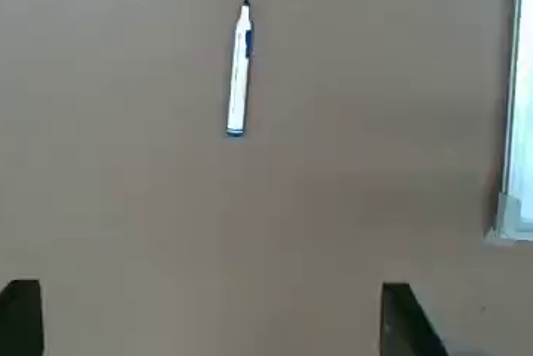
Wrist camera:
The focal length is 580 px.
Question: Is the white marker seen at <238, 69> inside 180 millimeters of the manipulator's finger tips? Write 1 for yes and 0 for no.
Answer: 0

